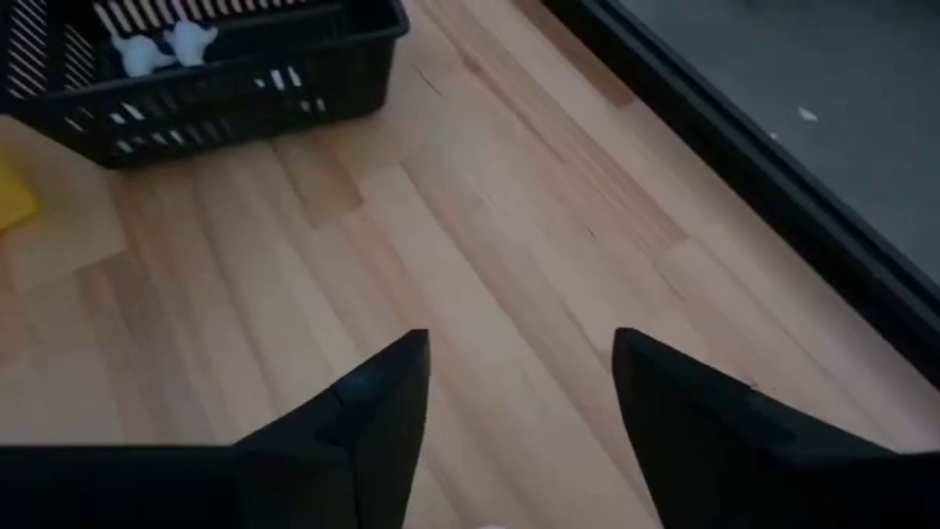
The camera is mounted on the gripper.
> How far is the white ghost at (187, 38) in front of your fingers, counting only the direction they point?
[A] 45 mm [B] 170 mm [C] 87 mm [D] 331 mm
[B]
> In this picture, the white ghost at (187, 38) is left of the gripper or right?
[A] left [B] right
[A]
